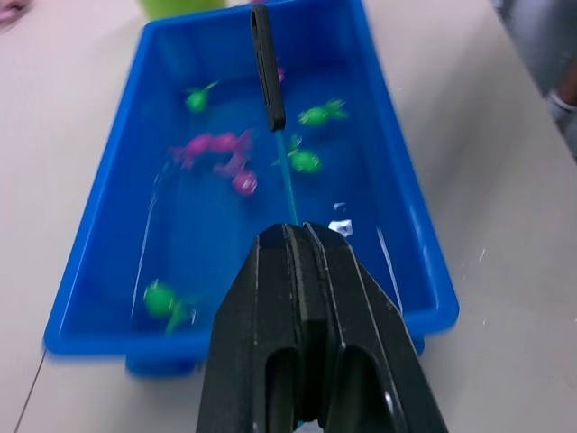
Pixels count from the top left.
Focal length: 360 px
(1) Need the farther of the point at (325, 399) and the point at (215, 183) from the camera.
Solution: the point at (215, 183)
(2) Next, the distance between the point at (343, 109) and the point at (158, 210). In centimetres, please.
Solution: roughly 16.8 cm
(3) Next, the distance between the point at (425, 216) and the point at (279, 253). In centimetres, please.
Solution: roughly 13.5 cm
